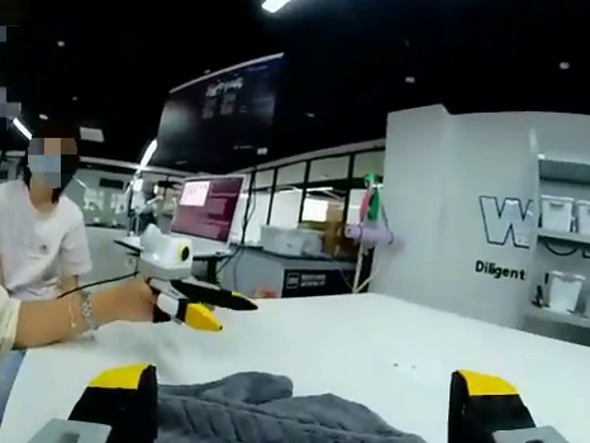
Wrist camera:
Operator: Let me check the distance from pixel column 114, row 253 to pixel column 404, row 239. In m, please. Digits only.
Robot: 3.857
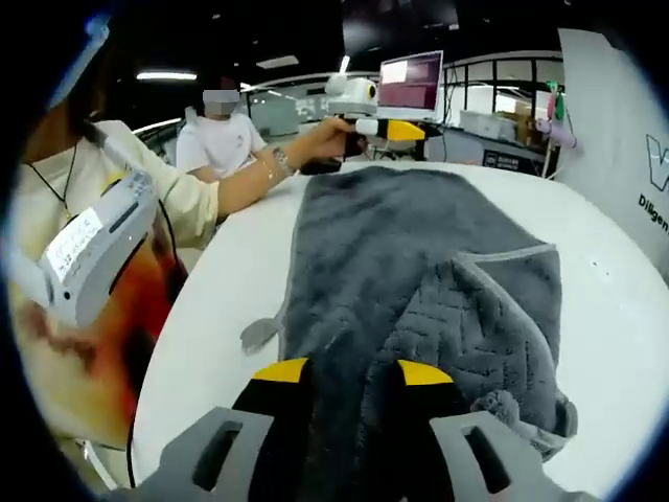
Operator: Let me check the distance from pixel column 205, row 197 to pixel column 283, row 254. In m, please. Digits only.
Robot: 0.241
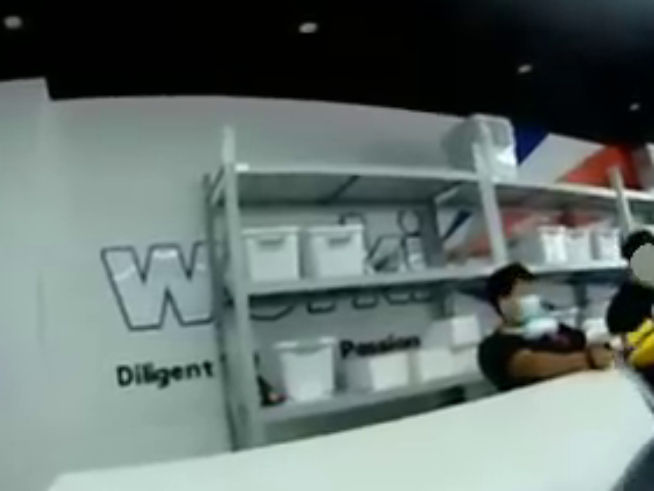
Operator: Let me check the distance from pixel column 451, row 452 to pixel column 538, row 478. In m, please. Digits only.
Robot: 0.230
